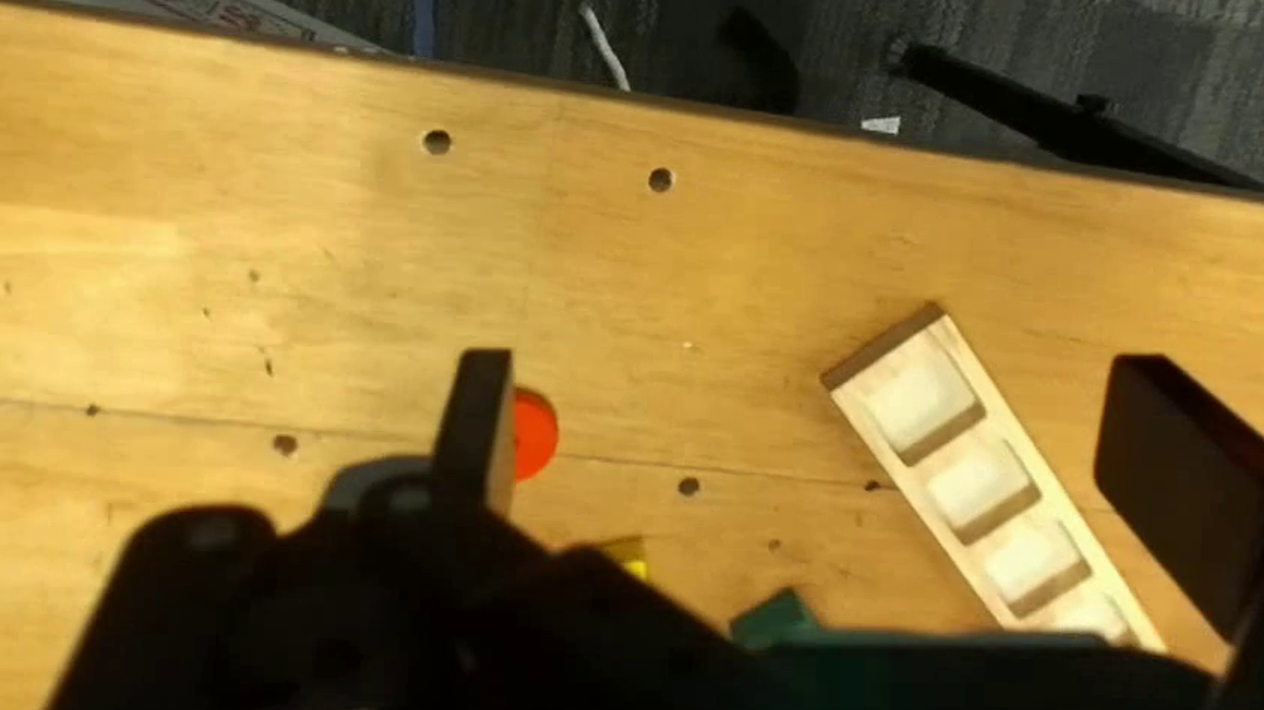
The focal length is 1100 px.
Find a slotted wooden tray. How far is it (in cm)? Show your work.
Location: (1045, 502)
Opposite edges: (940, 546), (1051, 471)
Apparent span = sqrt((1051 - 940)^2 + (546 - 471)^2) = 134 px
Physical span ≈ 5.4 cm
Depth = focal length * physical span / apparent span = 1100 * 5.4 / 134 = 44.3 cm
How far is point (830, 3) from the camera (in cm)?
130.5
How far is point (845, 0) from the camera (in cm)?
130.6
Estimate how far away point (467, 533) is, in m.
0.109
